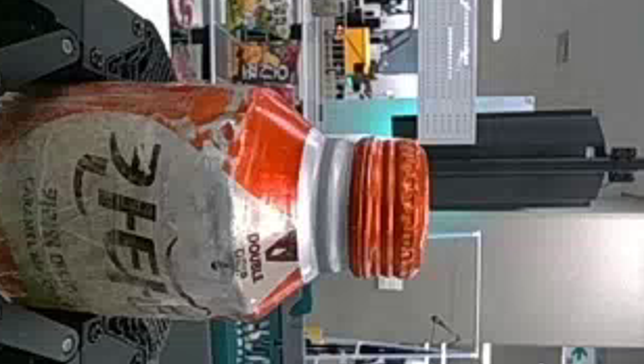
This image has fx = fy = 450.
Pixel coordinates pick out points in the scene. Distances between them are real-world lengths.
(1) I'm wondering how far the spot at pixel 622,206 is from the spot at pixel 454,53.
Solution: about 153.2 cm
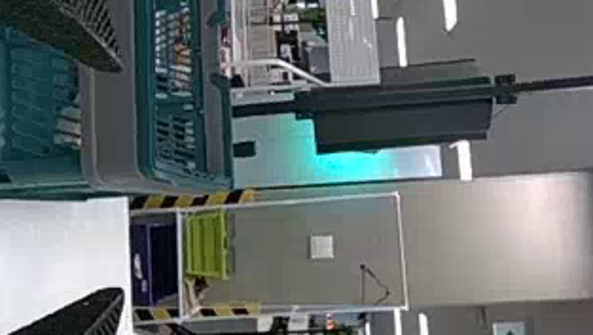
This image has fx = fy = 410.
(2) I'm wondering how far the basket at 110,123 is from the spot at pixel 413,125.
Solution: about 150.2 cm
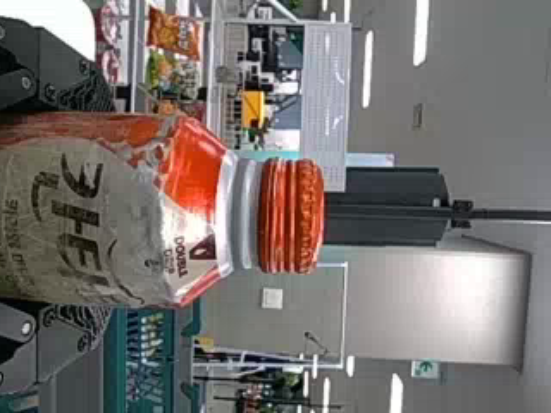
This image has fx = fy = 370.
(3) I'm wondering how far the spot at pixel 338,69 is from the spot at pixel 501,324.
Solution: about 189.5 cm
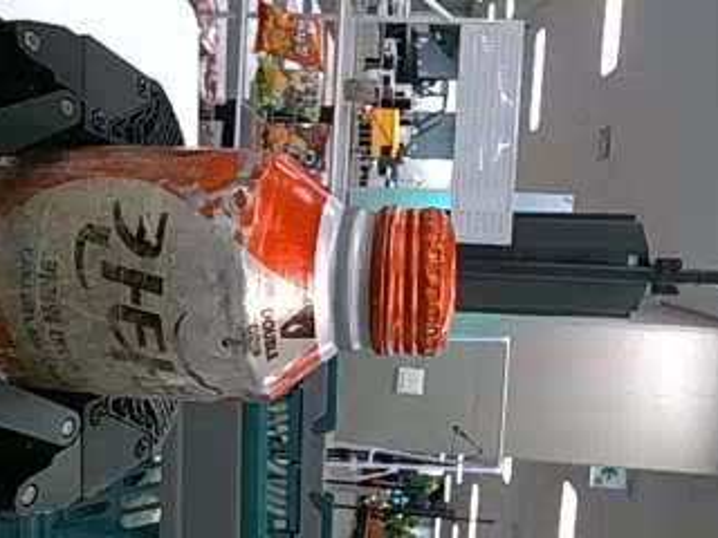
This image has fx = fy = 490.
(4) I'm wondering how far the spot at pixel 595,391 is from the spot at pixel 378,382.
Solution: about 102.3 cm
